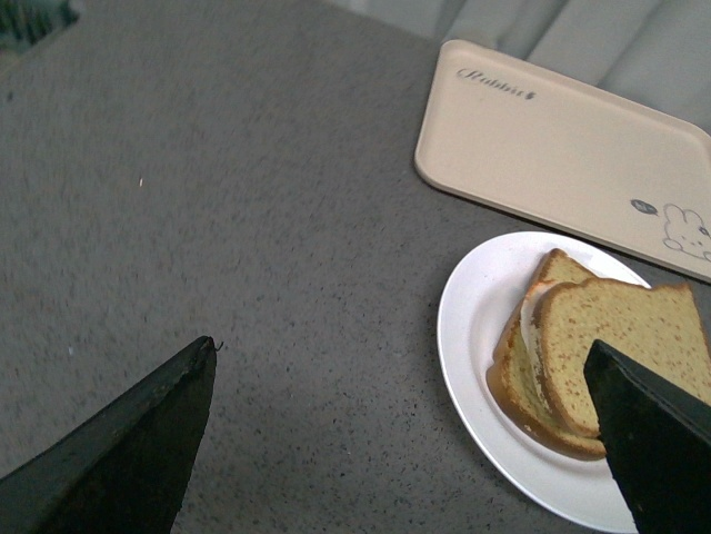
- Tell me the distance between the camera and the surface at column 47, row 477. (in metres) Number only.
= 0.061
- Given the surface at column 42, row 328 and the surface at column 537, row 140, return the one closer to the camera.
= surface at column 42, row 328
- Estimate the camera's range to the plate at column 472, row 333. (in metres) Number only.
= 0.332
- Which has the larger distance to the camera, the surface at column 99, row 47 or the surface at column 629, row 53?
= surface at column 629, row 53
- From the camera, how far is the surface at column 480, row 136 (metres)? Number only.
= 0.485
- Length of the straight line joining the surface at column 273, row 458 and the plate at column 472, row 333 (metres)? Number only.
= 0.166
